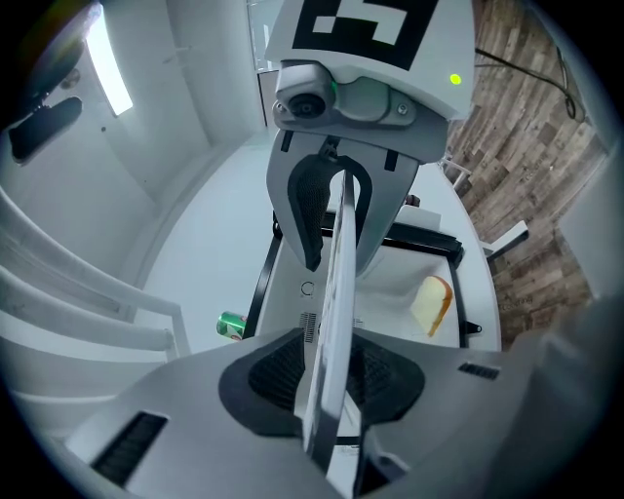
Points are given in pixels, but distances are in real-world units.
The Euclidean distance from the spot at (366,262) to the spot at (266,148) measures 224.8 cm.
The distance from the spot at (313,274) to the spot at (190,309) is 94.6 cm.
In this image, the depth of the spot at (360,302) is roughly 47.5 cm.
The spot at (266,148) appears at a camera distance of 173.8 cm.
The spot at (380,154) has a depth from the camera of 6.9 cm.
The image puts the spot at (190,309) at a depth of 81.0 cm.
